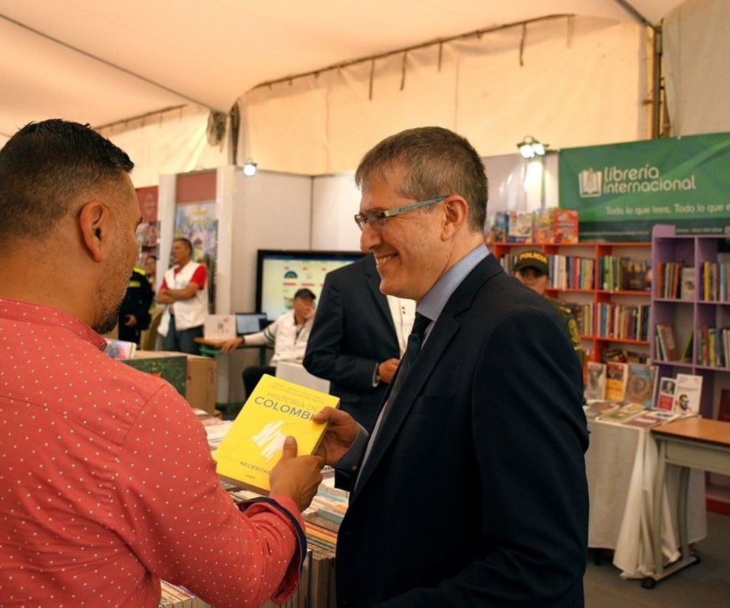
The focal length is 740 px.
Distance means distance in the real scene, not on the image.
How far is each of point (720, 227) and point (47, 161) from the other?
588cm

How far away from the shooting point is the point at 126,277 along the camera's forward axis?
1136mm

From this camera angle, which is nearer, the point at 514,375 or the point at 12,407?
the point at 12,407

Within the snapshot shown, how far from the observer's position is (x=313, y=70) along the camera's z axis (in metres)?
9.62

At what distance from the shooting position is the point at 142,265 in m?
10.7

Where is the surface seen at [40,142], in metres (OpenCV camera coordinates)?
(-0.47, -0.23, 1.07)

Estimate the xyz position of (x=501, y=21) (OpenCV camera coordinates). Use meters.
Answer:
(1.30, -2.70, 7.07)

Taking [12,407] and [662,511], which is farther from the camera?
[662,511]

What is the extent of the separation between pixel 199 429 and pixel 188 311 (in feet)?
24.6

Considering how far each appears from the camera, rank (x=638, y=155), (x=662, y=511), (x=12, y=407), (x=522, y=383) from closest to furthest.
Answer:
(x=12, y=407) → (x=522, y=383) → (x=662, y=511) → (x=638, y=155)

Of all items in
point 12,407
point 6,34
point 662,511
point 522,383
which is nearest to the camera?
point 12,407

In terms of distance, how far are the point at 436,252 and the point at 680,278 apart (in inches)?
209

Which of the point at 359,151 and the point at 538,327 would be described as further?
the point at 359,151

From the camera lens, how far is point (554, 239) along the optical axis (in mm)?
6930

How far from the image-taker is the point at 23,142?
1074 millimetres

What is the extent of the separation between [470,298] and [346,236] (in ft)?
26.0

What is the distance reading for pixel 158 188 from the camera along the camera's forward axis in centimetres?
965

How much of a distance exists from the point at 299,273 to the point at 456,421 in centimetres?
752

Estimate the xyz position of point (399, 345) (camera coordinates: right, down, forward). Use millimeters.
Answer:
(159, 194, 3449)

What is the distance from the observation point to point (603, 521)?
4.37 metres

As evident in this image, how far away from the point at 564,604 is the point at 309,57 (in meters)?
8.19

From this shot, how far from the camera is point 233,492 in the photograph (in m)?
2.14

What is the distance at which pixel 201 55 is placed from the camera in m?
8.52
